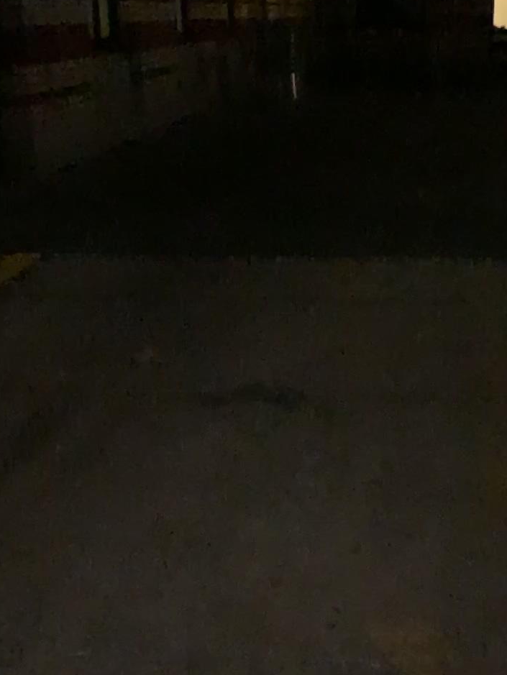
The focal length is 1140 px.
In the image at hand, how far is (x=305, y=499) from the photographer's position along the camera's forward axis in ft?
10.8

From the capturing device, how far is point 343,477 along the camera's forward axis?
3401 mm

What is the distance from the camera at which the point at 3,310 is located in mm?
4949

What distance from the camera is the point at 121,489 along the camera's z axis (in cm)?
339

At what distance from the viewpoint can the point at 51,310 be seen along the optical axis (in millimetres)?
4927

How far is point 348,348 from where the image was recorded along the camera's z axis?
14.4 feet

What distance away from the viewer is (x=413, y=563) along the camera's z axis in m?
2.92

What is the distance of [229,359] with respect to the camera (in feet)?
14.2

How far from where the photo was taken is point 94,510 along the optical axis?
3271mm
